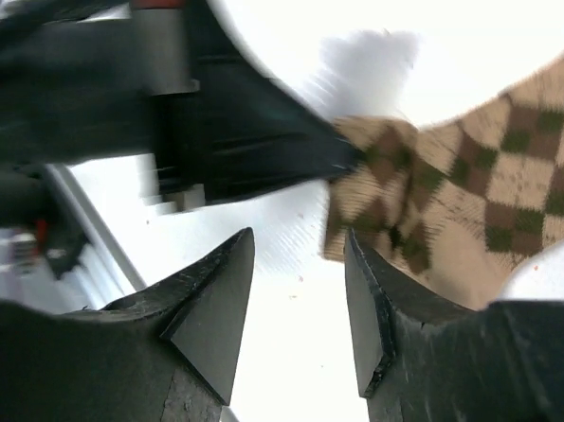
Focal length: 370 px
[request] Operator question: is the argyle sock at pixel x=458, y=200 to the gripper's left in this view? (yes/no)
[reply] no
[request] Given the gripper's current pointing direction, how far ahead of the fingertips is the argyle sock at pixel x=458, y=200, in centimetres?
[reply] about 4.2 cm
